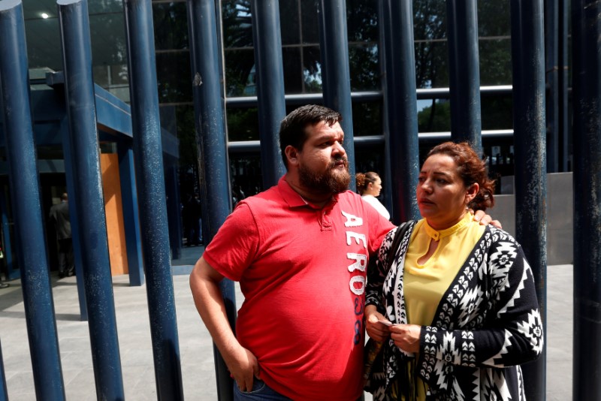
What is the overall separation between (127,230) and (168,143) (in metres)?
2.53

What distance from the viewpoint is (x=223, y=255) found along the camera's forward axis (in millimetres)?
1681

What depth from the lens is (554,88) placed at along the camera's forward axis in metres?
11.1

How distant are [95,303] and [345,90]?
157 centimetres

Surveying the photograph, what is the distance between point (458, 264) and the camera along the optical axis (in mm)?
1510

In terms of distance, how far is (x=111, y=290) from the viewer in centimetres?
211

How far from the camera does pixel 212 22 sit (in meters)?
1.89

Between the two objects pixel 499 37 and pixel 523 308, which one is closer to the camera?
pixel 523 308

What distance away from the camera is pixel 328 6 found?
187cm

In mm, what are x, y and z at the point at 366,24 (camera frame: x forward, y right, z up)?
(11594, 1792, 4804)

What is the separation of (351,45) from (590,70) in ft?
34.7

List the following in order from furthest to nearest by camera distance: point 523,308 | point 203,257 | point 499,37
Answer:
1. point 499,37
2. point 203,257
3. point 523,308

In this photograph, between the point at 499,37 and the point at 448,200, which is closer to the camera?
the point at 448,200

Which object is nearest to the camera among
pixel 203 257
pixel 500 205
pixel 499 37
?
pixel 203 257

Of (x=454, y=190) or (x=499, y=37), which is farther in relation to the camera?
(x=499, y=37)

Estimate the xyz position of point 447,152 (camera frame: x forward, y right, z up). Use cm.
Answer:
(160, 55, 18)

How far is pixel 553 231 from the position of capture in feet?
26.7

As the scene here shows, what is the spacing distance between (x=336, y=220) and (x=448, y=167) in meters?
0.50

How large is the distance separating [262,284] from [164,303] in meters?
0.58

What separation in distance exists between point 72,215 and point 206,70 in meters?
5.80

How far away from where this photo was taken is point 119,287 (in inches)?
335

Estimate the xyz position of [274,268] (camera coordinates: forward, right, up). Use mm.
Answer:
(1716, -105, -274)

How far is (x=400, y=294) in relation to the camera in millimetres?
1592
